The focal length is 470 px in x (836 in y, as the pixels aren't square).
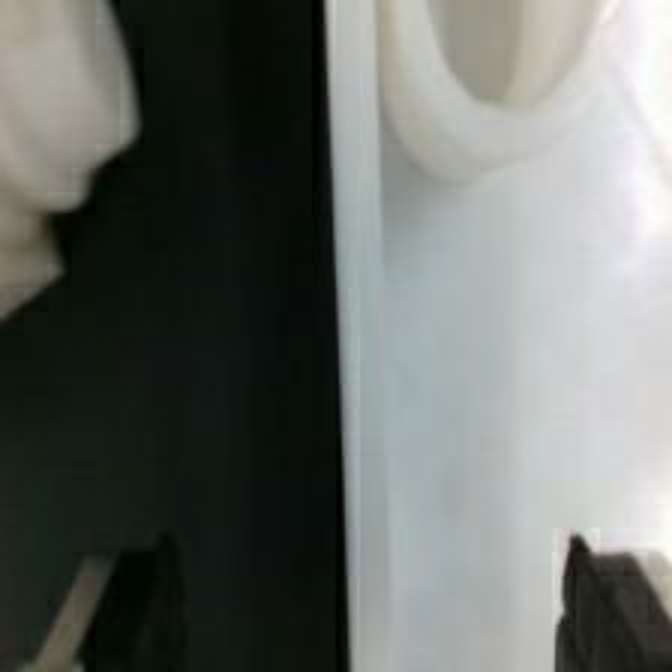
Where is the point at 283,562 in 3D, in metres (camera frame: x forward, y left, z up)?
(0.104, 0.013, -0.029)

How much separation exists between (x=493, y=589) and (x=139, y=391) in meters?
0.08

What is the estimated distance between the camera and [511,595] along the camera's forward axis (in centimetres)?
10.5

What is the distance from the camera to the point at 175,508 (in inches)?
4.06

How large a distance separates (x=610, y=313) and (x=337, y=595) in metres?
0.07

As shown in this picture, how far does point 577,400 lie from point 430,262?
3.6 cm

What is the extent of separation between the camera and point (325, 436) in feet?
0.34

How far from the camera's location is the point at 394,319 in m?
0.10

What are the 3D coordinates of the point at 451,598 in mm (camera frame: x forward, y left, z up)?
(105, -25, -33)

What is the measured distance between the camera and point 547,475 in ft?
0.34

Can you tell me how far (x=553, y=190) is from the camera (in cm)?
10.0

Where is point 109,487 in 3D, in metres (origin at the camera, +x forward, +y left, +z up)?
(0.102, 0.050, -0.019)

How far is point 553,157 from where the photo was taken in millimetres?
99

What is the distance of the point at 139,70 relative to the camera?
96mm

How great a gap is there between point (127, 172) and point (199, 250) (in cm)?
1.7

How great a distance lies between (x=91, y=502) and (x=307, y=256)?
0.06m

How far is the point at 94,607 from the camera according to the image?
0.231ft

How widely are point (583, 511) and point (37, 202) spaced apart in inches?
4.42
